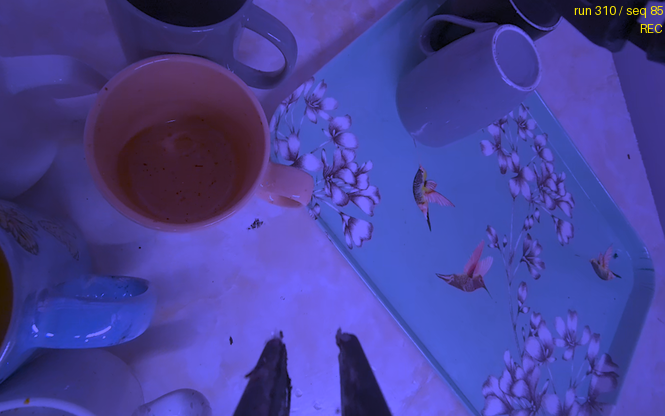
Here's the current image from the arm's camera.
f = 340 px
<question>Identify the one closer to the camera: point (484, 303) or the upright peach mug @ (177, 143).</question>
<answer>upright peach mug @ (177, 143)</answer>
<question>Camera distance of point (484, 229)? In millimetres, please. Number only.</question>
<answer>364</answer>
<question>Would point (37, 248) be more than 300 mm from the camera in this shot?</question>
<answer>No.</answer>
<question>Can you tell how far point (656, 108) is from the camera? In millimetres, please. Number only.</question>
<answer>541</answer>
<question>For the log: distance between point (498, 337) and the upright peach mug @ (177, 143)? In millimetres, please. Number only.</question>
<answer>344</answer>
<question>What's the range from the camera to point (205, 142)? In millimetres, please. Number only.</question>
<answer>247</answer>
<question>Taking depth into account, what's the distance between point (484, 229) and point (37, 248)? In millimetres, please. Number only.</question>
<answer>362</answer>
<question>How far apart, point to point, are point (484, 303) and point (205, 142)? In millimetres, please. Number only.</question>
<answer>300</answer>
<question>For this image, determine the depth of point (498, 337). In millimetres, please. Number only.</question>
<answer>359</answer>
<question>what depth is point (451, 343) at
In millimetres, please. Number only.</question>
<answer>335</answer>
